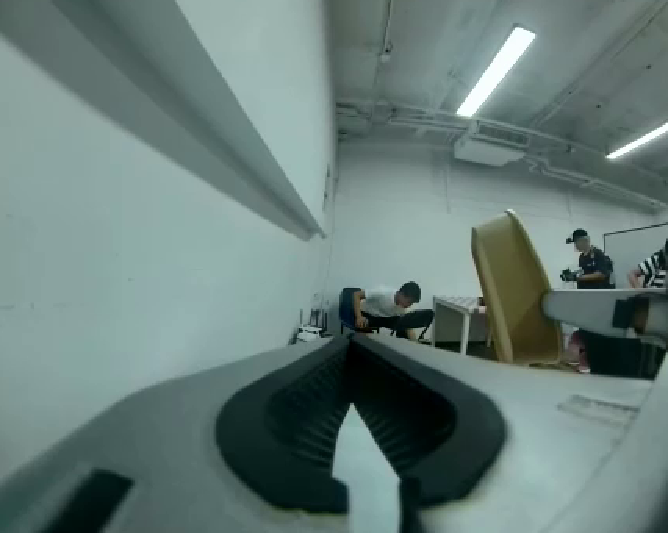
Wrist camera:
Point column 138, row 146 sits 14.6 inches from the camera.
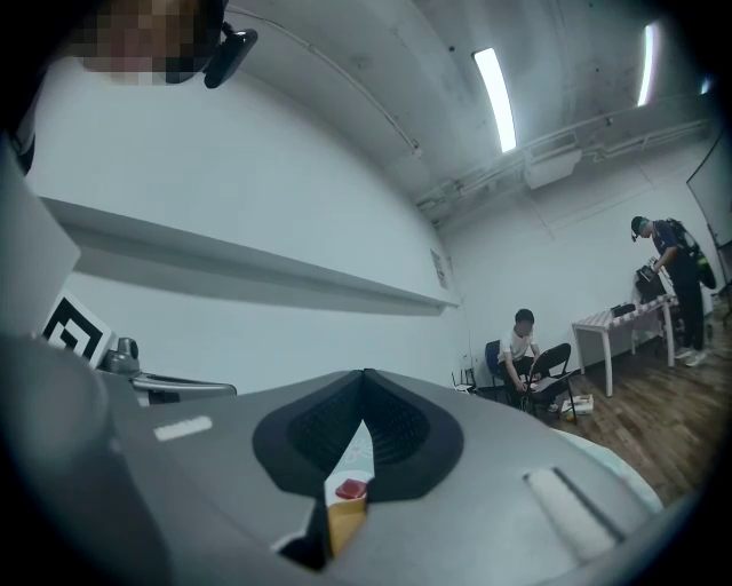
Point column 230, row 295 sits 22.3 inches from the camera.
